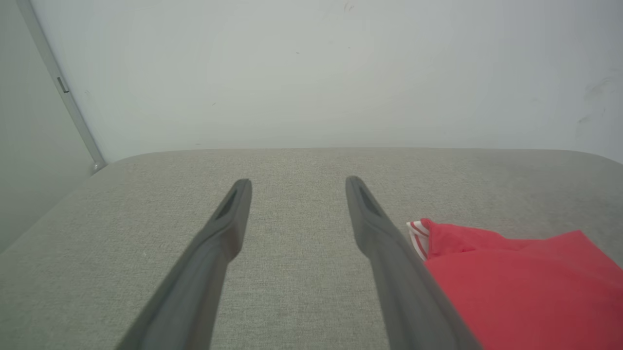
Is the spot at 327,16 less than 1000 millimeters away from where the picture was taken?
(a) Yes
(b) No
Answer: a
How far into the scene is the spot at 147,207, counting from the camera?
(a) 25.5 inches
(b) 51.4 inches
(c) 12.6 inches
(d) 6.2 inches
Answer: c
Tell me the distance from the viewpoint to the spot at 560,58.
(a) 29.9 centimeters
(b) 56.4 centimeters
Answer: b
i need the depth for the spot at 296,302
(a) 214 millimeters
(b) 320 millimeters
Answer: a
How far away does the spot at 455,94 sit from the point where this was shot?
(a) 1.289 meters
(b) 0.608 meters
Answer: b
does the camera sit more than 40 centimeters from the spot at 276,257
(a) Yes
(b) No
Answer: b
